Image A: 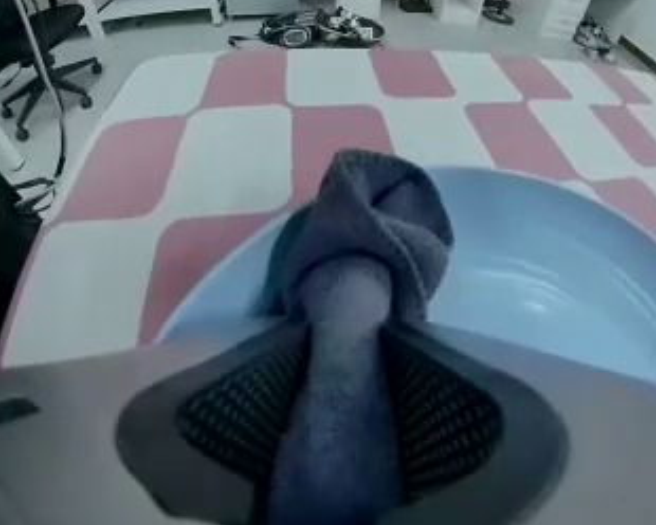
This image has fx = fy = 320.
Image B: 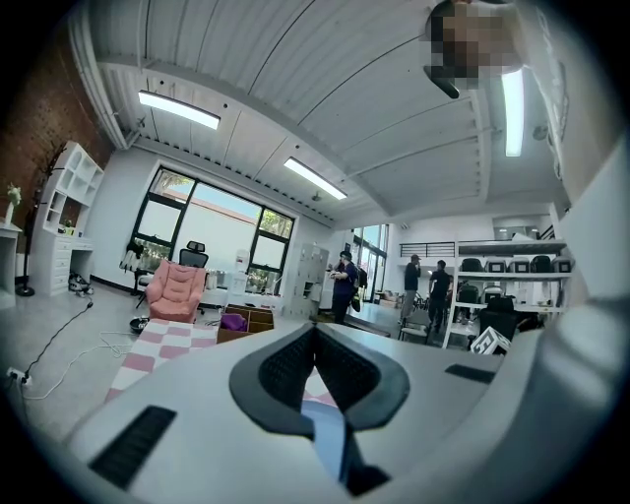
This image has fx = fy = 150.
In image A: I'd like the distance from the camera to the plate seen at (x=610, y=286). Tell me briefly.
Maybe 134 millimeters.
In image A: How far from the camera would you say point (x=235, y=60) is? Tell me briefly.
The camera is 237 millimeters from point (x=235, y=60).
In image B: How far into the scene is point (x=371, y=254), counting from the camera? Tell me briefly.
About 5547 millimeters.
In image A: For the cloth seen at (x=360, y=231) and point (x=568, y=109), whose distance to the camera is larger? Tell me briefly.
Point (x=568, y=109) is the farther one.
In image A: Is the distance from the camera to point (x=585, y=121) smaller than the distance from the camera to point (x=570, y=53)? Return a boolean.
True
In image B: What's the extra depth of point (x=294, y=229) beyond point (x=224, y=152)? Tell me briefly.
By about 1897 millimeters.
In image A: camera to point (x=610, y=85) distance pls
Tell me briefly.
The depth is 242 millimeters.
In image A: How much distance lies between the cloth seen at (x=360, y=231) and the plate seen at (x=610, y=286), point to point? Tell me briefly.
roughly 144 millimeters
